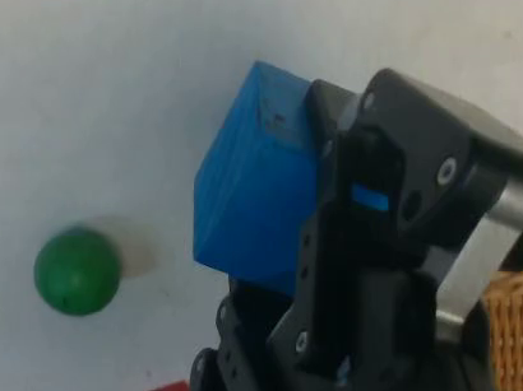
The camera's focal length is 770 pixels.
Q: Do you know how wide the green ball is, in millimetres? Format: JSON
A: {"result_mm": 41}
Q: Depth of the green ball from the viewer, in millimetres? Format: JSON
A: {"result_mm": 372}
